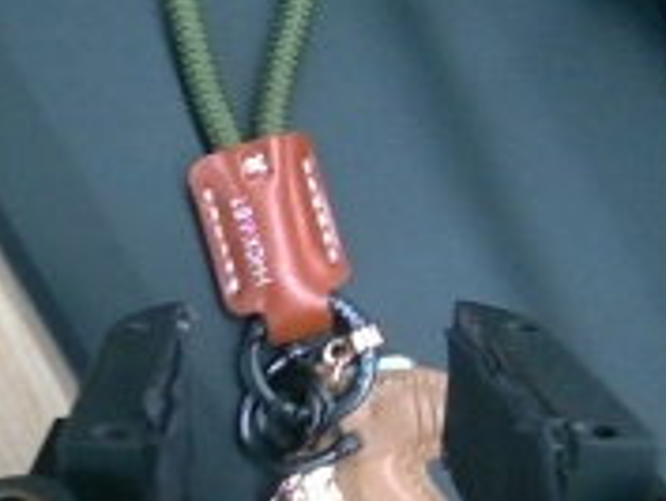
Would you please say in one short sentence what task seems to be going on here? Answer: The gripper seems to be approaching a keychain, perhaps to pick it up.
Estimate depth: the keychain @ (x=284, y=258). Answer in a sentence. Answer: It's about 164 millimetres away.
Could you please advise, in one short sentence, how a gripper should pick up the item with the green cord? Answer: Grip the leather tag firmly from both sides, as the cord is flexible and may shift.
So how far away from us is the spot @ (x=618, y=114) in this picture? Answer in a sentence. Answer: The depth is 192 millimetres.
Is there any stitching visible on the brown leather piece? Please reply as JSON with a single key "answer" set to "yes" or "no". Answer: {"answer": "yes"}
